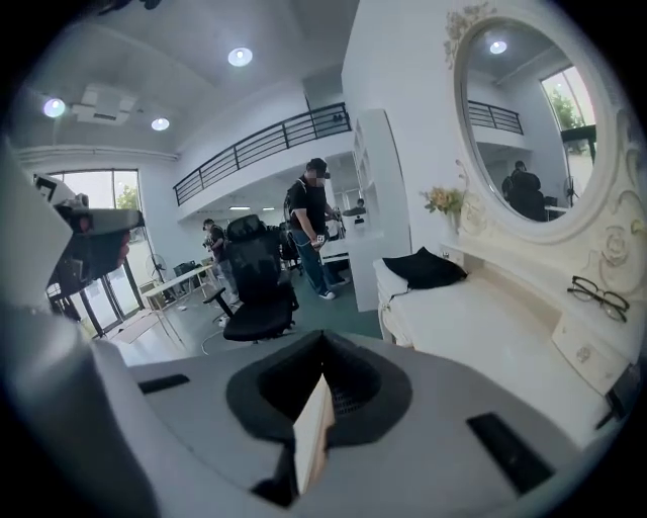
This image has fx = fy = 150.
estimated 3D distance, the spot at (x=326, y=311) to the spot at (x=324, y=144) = 3.37 m
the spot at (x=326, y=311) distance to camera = 1.68 m
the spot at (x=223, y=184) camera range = 3.59 m
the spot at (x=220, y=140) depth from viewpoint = 3.29 m
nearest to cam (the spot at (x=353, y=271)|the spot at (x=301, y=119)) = the spot at (x=353, y=271)
